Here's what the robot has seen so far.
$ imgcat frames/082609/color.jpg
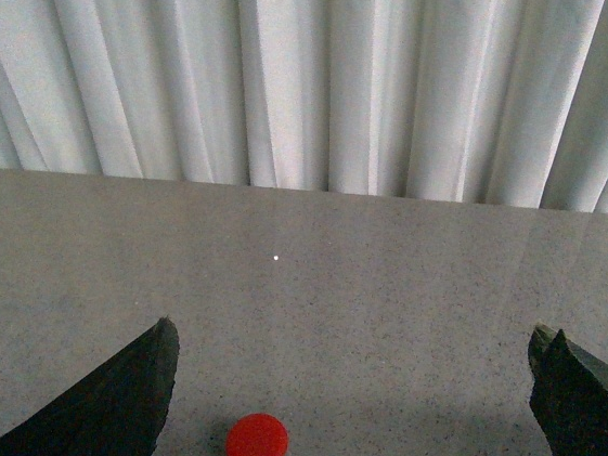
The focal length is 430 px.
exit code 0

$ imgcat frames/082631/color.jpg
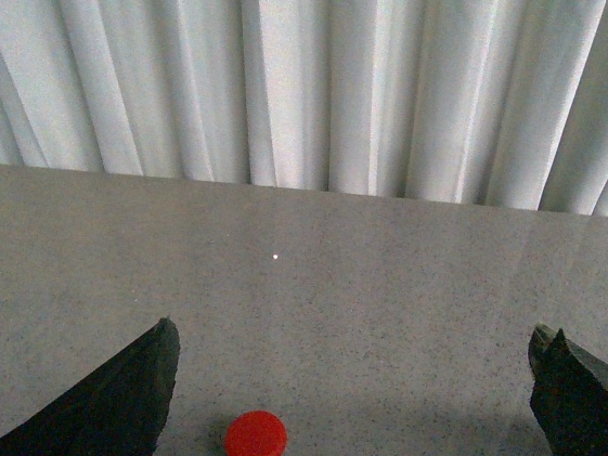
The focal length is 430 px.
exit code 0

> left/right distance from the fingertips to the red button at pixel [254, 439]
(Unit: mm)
43 millimeters left
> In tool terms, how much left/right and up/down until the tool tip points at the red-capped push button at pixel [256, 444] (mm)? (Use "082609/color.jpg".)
42 millimeters left, 167 millimeters down
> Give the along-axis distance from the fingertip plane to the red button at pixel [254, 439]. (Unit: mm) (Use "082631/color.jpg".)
92 millimeters
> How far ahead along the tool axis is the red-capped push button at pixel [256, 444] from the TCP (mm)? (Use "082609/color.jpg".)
89 millimeters
